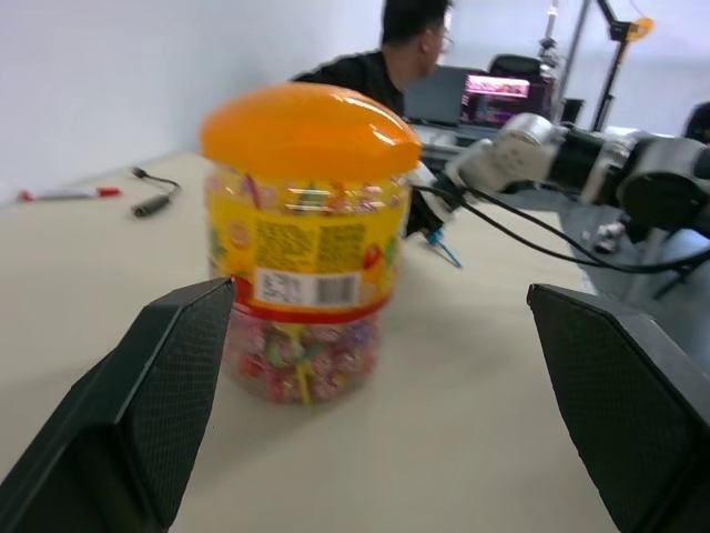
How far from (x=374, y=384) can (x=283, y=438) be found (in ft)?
0.294

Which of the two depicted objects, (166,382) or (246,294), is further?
(246,294)

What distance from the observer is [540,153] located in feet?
1.367

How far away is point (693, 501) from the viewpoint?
5.8 cm

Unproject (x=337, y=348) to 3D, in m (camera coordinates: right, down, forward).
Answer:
(-0.010, 0.054, 0.294)

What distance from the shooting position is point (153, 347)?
0.214ft

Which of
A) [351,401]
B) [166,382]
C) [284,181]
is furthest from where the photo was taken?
[351,401]

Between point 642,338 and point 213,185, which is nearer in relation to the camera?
point 642,338

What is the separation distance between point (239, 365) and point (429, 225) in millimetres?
276

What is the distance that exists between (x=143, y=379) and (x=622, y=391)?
2.81 inches

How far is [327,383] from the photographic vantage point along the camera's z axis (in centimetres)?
30.6

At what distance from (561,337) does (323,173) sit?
0.166m

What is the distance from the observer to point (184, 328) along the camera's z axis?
7.3cm

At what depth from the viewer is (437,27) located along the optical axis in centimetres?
119.3

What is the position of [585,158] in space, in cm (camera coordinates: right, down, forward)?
(21.2, -9.9, 40.1)

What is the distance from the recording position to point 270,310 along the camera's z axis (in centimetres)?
27.0

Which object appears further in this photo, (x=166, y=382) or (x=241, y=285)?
(x=241, y=285)

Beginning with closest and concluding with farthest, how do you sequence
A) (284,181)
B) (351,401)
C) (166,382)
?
(166,382) → (284,181) → (351,401)

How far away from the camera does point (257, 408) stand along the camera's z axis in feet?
1.094

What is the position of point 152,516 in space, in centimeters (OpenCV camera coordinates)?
(-3.0, 3.7, 6.5)

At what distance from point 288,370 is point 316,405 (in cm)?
5.9

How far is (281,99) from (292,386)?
187mm

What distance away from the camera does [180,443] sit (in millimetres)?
70
